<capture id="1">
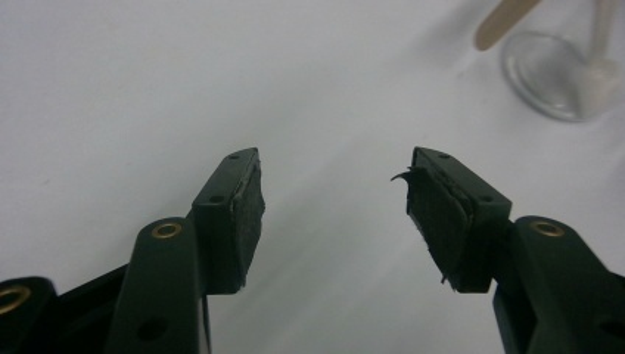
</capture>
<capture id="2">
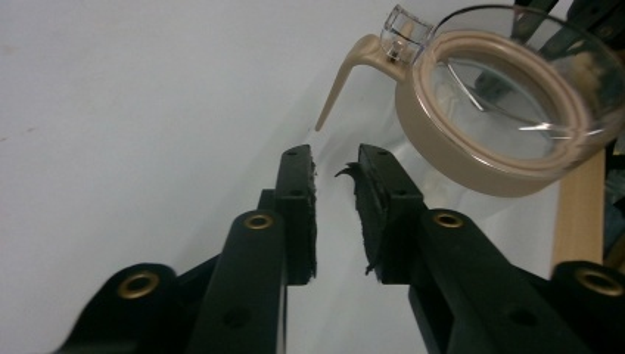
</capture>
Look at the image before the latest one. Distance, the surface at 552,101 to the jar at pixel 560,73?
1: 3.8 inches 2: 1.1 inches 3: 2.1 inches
2: 1.1 inches
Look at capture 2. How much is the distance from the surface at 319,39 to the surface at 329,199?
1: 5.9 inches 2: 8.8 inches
1: 5.9 inches
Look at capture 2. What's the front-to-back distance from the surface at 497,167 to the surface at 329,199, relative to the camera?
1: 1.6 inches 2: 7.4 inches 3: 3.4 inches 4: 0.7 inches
3: 3.4 inches
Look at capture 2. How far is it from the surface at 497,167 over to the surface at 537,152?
0.9 inches
